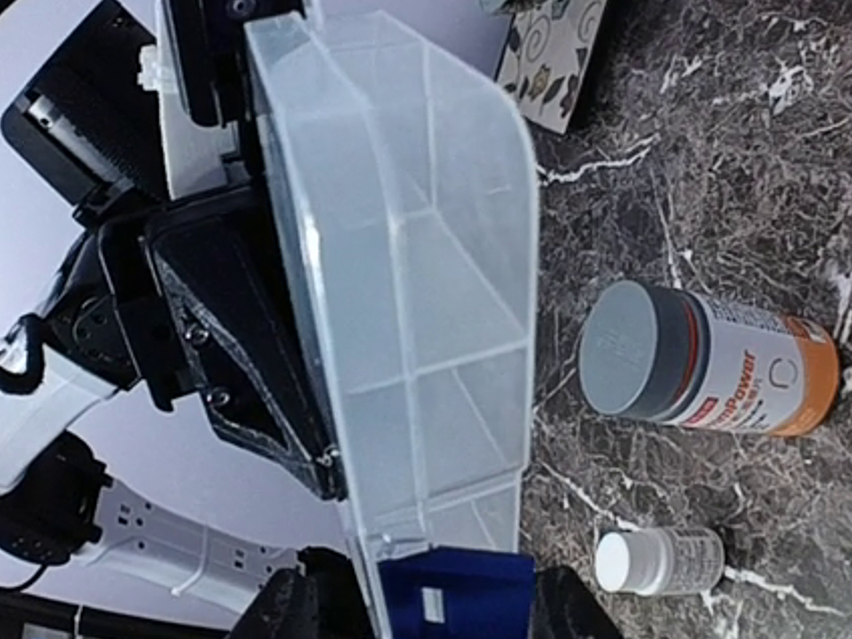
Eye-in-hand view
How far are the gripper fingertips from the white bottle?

approximately 9.1 inches

